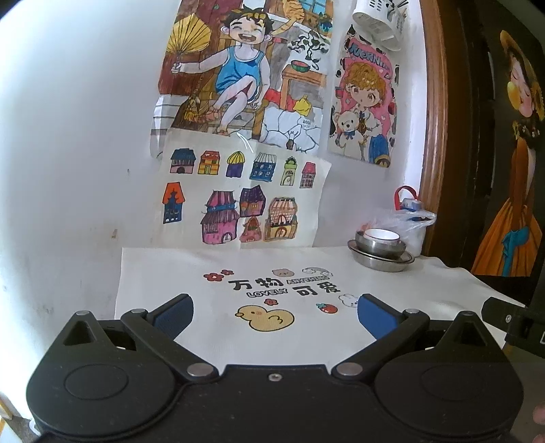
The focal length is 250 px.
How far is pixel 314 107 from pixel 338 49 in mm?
197

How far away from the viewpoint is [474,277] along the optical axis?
0.51m

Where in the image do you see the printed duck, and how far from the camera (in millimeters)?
(266,317), 306 millimeters

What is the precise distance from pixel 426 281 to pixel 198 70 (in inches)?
25.17

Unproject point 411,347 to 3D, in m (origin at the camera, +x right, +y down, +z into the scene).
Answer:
(0.048, 0.040, 0.074)

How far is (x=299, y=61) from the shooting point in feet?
1.60

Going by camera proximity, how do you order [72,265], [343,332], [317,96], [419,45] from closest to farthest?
[343,332] → [72,265] → [317,96] → [419,45]

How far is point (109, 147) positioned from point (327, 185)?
498mm

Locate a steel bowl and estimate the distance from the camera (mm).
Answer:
(380, 244), 522 mm

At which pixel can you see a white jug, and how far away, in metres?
(417, 241), 0.626 metres

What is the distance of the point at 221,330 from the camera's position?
0.27 metres

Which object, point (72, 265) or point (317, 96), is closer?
point (72, 265)

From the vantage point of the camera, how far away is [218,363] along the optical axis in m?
0.21

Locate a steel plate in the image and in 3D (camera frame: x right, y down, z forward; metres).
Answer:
[380,261], at (0.223, 0.056, 0.505)

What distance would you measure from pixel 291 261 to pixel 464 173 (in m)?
0.69

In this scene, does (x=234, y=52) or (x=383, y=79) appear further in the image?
(x=383, y=79)

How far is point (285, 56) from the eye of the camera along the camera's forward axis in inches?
18.43

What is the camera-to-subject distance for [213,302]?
322 millimetres

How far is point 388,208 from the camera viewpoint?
0.75m

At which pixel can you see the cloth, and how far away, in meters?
(402, 290), 0.429 meters

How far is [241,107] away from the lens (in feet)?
1.53

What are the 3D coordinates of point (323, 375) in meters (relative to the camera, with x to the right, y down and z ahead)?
(0.012, 0.036, 0.057)
